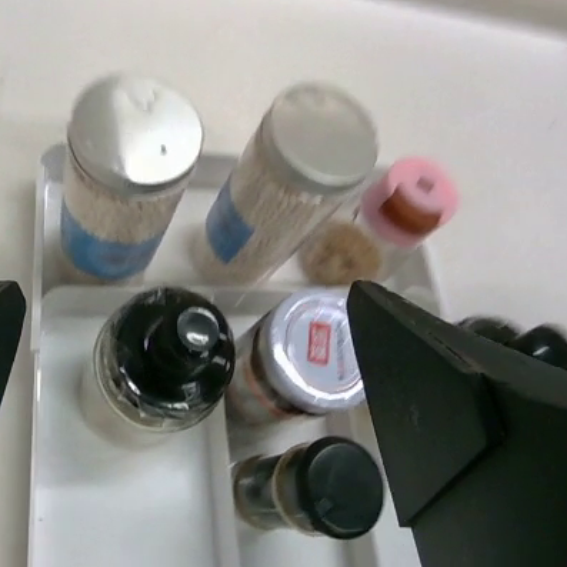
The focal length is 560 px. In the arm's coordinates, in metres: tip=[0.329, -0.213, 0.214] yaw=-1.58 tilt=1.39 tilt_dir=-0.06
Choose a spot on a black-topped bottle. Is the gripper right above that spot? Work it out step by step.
Black-topped bottle: pixel (164, 359)
Spot straight below the gripper: (130, 372)
Offset right in the picture ≈ 0.012 m
Offset up in the picture ≈ 0.004 m
Picture right, in the arm's axes = (cos(yaw), sin(yaw)) = (cos(-1.58), sin(-1.58)) = (-0.009, -1.000)
Picture up, in the arm's axes = (-sin(yaw), cos(yaw)) = (1.000, -0.009)
Move = offset right * picture right + offset up * picture up = 0.012 * (-0.009, -1.000) + 0.004 * (1.000, -0.009) = (0.004, -0.012) m
Target = tip + move = (0.329, -0.213) + (0.004, -0.012) = (0.333, -0.225) m
Distance to move = sqrt(0.004^2 + (-0.012)^2) = 0.013 m
Lined up (within 0.02 m)? 0.013 < 0.02, so yes
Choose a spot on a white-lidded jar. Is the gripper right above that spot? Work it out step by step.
White-lidded jar: pixel (316, 350)
Spot straight below the gripper: (130, 372)
Offset right in the picture ≈ 0.094 m
Offset up in the picture ≈ 0.023 m
Picture right, in the arm's axes = (cos(yaw), sin(yaw)) = (cos(-1.58), sin(-1.58)) = (-0.009, -1.000)
Picture up, in the arm's axes = (-sin(yaw), cos(yaw)) = (1.000, -0.009)
Move = offset right * picture right + offset up * picture up = 0.094 * (-0.009, -1.000) + 0.023 * (1.000, -0.009) = (0.022, -0.094) m
Target = tip + move = (0.329, -0.213) + (0.022, -0.094) = (0.351, -0.307) m
Distance to move = sqrt(0.022^2 + (-0.094)^2) = 0.097 m
Lined up (within 0.02 m)? 0.097 >= 0.02, so no
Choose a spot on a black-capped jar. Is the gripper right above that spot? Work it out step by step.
Black-capped jar: pixel (322, 490)
Spot straight below the gripper: (130, 372)
Offset right in the picture ≈ 0.085 m
Offset up in the picture ≈ -0.040 m
Picture right, in the arm's axes = (cos(yaw), sin(yaw)) = (cos(-1.58), sin(-1.58)) = (-0.009, -1.000)
Picture up, in the arm's axes = (-sin(yaw), cos(yaw)) = (1.000, -0.009)
Move = offset right * picture right + offset up * picture up = 0.085 * (-0.009, -1.000) + (-0.040) * (1.000, -0.009) = (-0.041, -0.085) m
Target = tip + move = (0.329, -0.213) + (-0.041, -0.085) = (0.288, -0.298) m
Distance to move = sqrt((-0.041)^2 + (-0.085)^2) = 0.094 m
Lined up (within 0.02 m)? 0.094 >= 0.02, so no
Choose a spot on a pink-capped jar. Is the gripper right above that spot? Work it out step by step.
Pink-capped jar: pixel (409, 199)
Spot straight below the gripper: (130, 372)
Offset right in the picture ≈ 0.157 m
Offset up in the picture ≈ 0.112 m
Picture right, in the arm's axes = (cos(yaw), sin(yaw)) = (cos(-1.58), sin(-1.58)) = (-0.009, -1.000)
Picture up, in the arm's axes = (-sin(yaw), cos(yaw)) = (1.000, -0.009)
Move = offset right * picture right + offset up * picture up = 0.157 * (-0.009, -1.000) + 0.112 * (1.000, -0.009) = (0.111, -0.158) m
Target = tip + move = (0.329, -0.213) + (0.111, -0.158) = (0.440, -0.371) m
Distance to move = sqrt(0.111^2 + (-0.158)^2) = 0.193 m
Lined up (within 0.02 m)? 0.193 >= 0.02, so no
